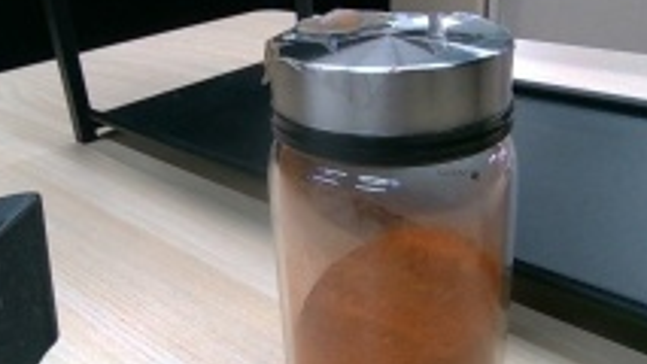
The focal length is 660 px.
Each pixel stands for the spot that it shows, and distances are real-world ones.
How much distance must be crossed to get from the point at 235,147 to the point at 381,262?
249mm

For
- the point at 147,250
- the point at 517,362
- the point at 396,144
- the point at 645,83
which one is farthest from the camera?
the point at 645,83

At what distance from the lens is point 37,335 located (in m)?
0.088

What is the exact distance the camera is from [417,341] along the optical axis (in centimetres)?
17.5

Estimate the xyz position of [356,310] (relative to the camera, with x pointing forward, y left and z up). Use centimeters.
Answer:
(17.4, -0.9, -3.4)

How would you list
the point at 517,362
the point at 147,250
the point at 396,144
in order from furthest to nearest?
1. the point at 147,250
2. the point at 517,362
3. the point at 396,144

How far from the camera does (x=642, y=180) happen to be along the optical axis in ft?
1.133

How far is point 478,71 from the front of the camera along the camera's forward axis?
153 millimetres

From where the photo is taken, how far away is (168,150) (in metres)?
0.440

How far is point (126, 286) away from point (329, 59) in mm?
180

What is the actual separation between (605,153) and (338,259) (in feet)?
0.860

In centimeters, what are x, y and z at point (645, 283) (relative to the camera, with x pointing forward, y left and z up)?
(26.3, -12.6, -4.0)

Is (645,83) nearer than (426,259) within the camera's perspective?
No

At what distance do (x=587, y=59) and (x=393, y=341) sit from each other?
480mm

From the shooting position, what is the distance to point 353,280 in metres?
0.171

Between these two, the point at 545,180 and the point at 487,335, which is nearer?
the point at 487,335

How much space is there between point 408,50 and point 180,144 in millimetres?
271

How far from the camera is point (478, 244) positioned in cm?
17.2

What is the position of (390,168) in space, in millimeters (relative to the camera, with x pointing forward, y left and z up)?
(160, -16, 3)

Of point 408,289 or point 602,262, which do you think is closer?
point 408,289

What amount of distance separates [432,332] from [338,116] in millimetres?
63

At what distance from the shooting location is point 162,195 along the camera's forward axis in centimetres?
37.5

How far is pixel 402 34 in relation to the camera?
0.178 m
